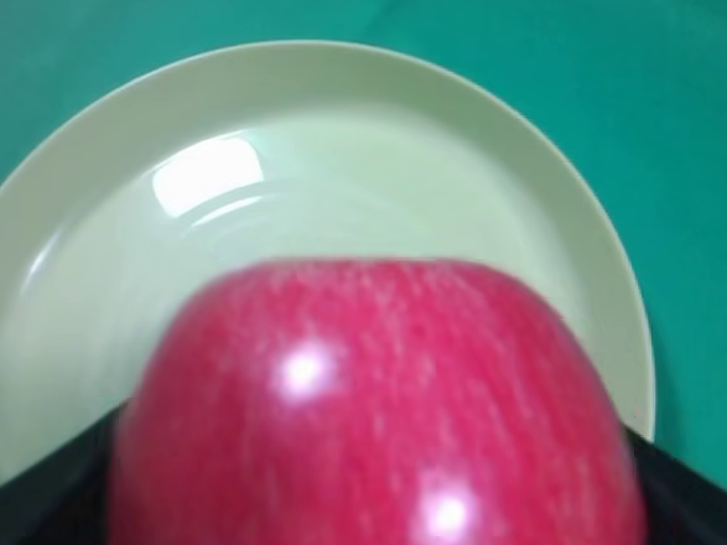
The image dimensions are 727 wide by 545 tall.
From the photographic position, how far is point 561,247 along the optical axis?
6.45 inches

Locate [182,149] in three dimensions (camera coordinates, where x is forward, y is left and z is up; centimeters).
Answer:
(18.6, 5.5, 3.8)

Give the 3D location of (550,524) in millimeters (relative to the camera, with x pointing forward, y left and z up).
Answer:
(64, -19, -26)

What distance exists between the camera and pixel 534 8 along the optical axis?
0.20m

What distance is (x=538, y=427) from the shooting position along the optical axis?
0.227 feet

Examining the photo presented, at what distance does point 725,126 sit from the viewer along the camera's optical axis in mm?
184

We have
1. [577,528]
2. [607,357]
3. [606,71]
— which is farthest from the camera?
[606,71]

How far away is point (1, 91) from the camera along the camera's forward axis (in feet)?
0.69

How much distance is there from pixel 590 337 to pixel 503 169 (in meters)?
0.05

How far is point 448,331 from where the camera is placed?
73 millimetres

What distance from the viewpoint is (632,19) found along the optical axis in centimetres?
19.9

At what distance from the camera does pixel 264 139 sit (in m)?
0.19

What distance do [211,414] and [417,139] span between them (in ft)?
0.43

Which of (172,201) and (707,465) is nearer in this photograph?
(707,465)

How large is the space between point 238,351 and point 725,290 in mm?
148

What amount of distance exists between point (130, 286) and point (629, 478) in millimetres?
138

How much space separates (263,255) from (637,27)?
13.9 cm

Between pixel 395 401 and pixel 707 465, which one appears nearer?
pixel 395 401

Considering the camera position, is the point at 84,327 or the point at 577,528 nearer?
the point at 577,528

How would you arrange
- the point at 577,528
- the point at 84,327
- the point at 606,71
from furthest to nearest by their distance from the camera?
the point at 606,71
the point at 84,327
the point at 577,528

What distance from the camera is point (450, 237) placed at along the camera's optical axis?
17.3cm

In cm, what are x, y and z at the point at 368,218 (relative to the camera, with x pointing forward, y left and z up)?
(17.7, -0.1, 1.6)

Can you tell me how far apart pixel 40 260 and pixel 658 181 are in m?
0.18
